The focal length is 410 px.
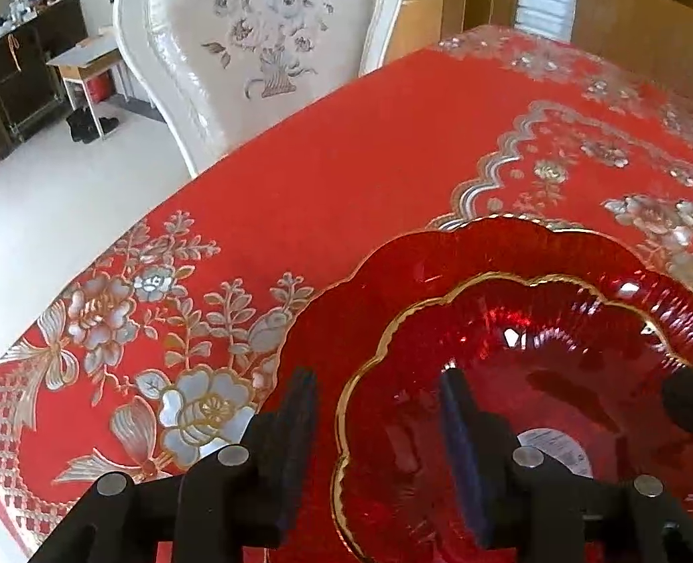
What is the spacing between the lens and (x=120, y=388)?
180 millimetres

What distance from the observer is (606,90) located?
0.398m

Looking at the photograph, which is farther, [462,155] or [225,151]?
[225,151]

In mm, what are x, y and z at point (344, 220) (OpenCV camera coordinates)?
(-1, -37, 249)

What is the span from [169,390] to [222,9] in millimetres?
593

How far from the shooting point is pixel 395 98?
0.358 metres

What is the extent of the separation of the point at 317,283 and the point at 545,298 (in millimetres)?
115

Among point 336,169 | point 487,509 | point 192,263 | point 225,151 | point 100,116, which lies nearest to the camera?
point 487,509

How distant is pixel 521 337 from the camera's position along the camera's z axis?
17.4 cm

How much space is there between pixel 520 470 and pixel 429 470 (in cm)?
8.1

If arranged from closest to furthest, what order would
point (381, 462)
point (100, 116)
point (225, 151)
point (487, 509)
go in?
point (487, 509), point (381, 462), point (225, 151), point (100, 116)

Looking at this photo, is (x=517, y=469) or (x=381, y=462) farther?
(x=381, y=462)

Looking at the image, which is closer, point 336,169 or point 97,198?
point 336,169

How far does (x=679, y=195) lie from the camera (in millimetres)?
262

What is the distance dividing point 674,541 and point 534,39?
2.226 feet

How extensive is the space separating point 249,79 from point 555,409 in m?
0.656

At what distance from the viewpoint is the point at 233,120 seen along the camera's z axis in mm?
652

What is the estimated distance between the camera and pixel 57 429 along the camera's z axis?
163mm

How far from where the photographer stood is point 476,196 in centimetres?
25.9

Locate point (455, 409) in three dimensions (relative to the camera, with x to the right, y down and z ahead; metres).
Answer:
(0.027, 0.033, 0.099)

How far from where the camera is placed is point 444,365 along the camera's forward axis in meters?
0.169

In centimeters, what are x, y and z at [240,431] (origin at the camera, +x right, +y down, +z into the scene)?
(-4.6, 6.4, 16.6)

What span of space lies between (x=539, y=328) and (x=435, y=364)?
0.053m
